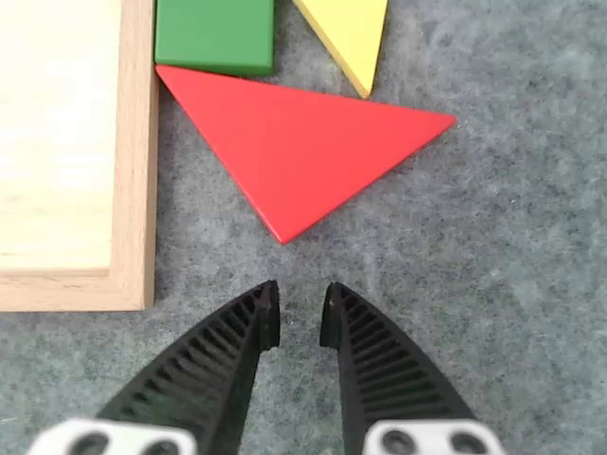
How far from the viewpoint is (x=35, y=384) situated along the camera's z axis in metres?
0.137

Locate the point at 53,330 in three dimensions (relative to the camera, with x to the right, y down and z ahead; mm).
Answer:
(-78, 34, 138)

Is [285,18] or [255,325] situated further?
[285,18]

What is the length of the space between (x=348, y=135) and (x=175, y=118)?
58 mm

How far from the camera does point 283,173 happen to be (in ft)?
0.444

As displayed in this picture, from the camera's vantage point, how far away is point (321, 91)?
0.146 m

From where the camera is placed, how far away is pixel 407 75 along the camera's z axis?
146mm

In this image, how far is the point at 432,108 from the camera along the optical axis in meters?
0.146

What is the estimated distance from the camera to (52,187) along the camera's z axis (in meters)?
0.140

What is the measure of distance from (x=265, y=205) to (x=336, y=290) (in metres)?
0.034

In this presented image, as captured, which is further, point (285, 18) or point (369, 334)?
point (285, 18)

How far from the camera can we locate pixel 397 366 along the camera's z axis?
0.313ft

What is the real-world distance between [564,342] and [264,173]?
110 mm

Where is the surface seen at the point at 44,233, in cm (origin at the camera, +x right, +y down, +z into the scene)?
(-8.2, 0.4, 13.9)

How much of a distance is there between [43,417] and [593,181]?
0.631ft

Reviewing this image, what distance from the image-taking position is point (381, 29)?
14.2cm

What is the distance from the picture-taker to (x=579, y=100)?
0.145m

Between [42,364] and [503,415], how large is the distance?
0.481 ft

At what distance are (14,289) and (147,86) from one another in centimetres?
7.5

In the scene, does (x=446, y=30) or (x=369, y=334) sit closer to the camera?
(x=369, y=334)

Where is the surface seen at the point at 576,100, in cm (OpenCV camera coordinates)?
(9.3, -4.1, 14.5)
